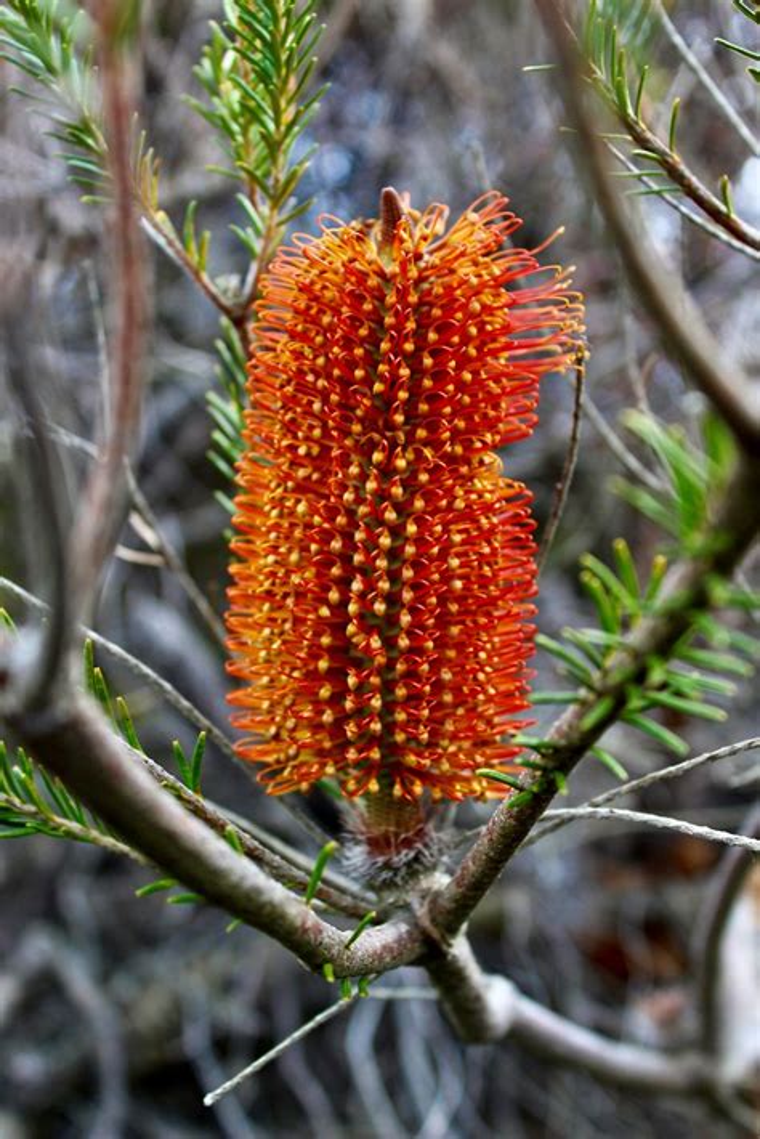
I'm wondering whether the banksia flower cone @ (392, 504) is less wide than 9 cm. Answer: Yes
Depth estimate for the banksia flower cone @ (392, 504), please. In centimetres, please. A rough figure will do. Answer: 36
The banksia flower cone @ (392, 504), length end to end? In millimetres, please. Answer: 140
